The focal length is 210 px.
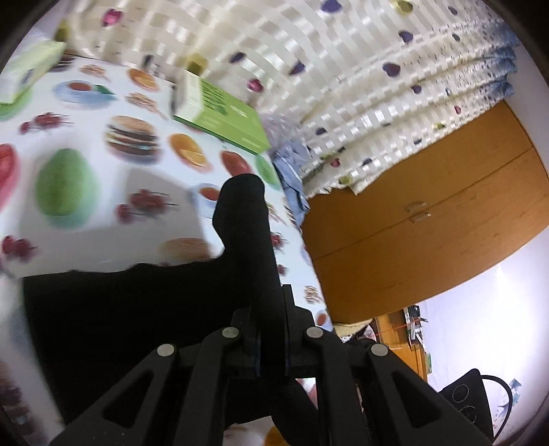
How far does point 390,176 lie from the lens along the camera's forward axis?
877mm

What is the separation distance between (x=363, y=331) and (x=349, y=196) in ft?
2.75

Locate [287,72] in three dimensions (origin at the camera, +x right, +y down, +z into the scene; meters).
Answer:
(0.045, -0.449, 0.451)

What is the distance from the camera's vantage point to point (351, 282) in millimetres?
998

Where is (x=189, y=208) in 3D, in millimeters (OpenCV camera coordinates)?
(-110, -38, 272)

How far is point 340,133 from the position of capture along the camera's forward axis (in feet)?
2.36

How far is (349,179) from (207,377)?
100.7cm

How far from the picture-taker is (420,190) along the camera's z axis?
2.593 ft

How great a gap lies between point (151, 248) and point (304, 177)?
91.6 centimetres

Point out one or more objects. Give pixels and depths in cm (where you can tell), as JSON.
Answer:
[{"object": "black pants", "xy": [120, 326], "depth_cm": 13.6}, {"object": "food-print cloth", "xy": [85, 143]}, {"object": "green box", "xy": [226, 116], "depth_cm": 36.3}, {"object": "wooden cabinet", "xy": [429, 222], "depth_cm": 76.7}, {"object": "patterned curtain", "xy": [343, 85], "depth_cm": 49.6}]

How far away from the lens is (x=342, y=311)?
101.7 cm

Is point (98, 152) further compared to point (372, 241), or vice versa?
point (372, 241)

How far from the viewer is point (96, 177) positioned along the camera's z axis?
17.2 cm

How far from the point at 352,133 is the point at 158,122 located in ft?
2.34

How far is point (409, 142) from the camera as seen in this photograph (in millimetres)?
732

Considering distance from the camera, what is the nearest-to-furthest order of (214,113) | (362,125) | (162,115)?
(162,115), (214,113), (362,125)

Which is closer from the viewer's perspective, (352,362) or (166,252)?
(352,362)

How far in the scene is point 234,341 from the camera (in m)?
0.07
